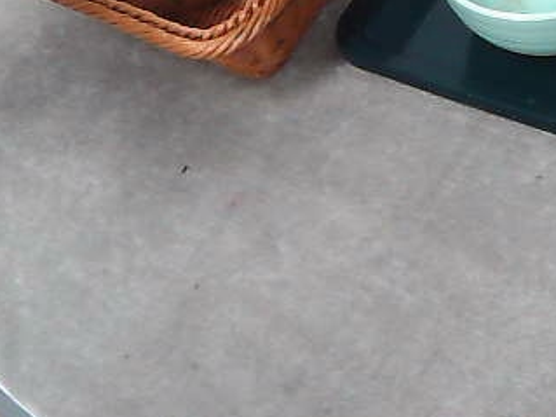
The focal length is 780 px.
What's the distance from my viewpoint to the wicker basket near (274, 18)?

41.1 centimetres

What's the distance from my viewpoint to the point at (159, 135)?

47.7 centimetres

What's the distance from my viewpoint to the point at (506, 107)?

38.6 centimetres

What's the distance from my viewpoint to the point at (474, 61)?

41.1 centimetres

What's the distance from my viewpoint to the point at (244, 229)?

41.7 centimetres

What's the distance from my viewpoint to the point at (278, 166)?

43.0 centimetres

